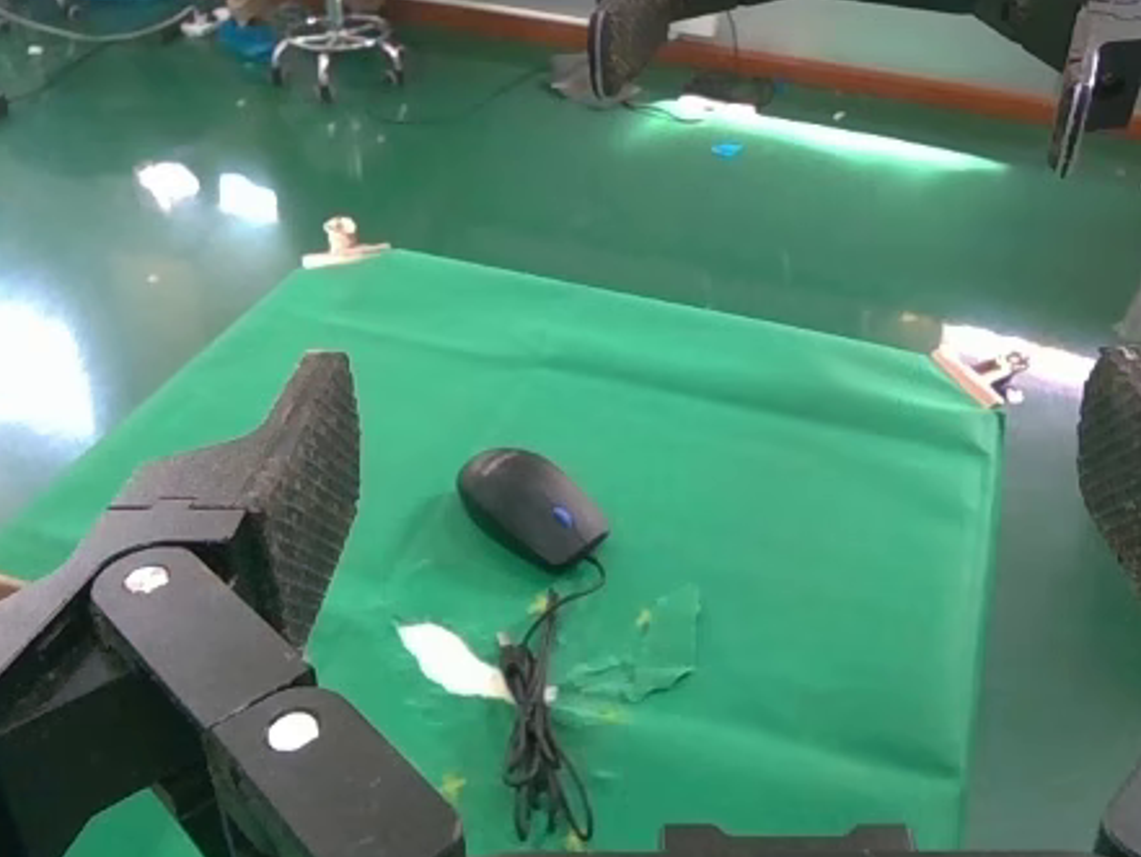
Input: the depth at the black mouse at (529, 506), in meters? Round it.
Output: 0.68
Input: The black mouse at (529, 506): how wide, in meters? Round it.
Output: 0.06
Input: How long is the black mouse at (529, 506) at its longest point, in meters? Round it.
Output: 0.10
